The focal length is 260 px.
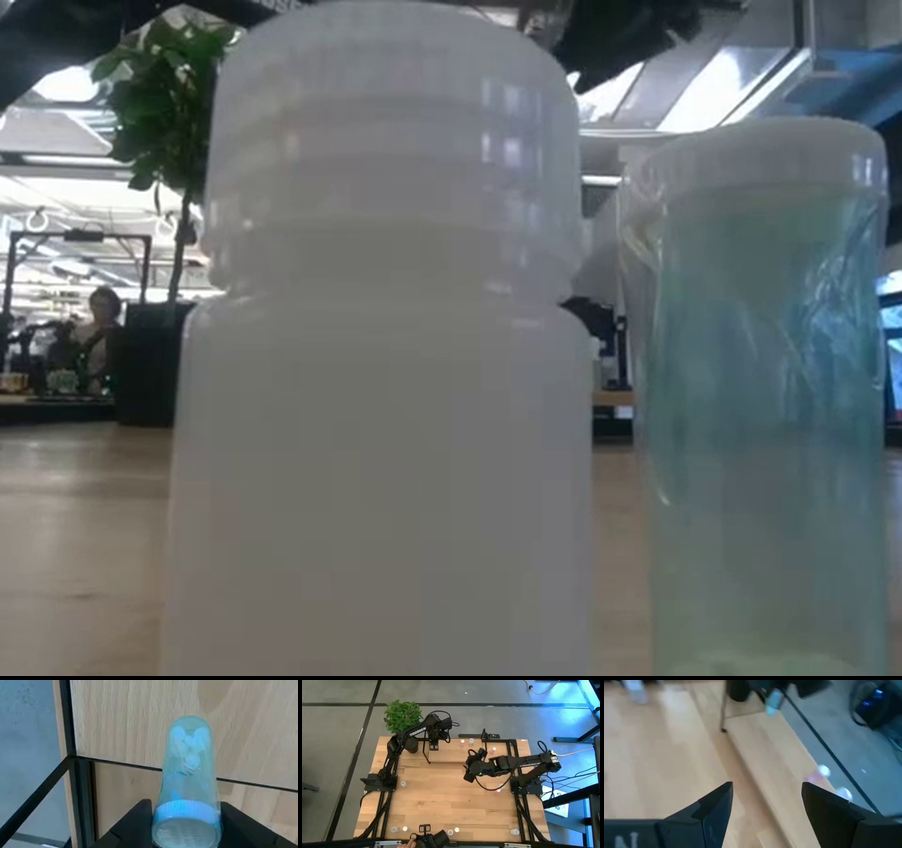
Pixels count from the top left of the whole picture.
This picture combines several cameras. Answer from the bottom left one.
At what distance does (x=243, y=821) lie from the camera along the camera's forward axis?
0.080m

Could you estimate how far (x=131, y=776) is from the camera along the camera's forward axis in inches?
10.68

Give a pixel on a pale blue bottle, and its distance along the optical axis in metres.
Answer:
(185,782), 0.091 metres

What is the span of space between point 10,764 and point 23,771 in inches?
2.94

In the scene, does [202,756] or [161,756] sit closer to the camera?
[202,756]

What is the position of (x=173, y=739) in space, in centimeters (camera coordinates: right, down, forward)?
(1.1, -1.1, 11.8)

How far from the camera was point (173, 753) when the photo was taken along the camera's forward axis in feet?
0.356

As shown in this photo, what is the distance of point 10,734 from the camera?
1292mm

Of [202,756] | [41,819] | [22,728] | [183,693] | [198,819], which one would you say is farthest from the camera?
[41,819]

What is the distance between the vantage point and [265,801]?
25.4 cm

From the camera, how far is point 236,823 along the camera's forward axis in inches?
3.09

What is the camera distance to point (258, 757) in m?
0.186

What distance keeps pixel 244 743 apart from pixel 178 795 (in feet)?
0.381

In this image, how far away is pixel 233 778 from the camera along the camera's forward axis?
0.199 m

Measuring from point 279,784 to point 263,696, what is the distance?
7.0 centimetres

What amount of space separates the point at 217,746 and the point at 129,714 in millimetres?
68

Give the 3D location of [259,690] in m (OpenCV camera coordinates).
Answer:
(0.071, -0.047, 0.164)

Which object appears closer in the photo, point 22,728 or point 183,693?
point 183,693
